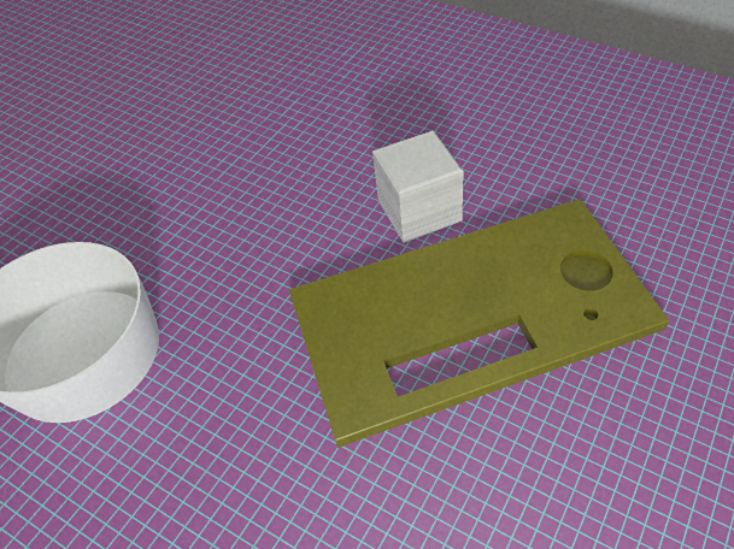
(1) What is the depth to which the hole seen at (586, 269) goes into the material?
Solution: ~0.005 m
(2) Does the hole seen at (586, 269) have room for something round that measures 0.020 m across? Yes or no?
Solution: yes
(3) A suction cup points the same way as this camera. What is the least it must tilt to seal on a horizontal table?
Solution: ~37 deg
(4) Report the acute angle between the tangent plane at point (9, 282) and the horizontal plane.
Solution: ~85 deg
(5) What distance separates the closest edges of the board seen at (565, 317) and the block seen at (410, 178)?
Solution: ~0.015 m
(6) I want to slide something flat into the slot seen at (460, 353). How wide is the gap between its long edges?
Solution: ~0.024 m
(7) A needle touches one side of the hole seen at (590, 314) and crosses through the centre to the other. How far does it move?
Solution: ~0.008 m
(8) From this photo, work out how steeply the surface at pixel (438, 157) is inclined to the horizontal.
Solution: ~0 deg
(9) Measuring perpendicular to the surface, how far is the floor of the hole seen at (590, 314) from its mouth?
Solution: ~0.006 m
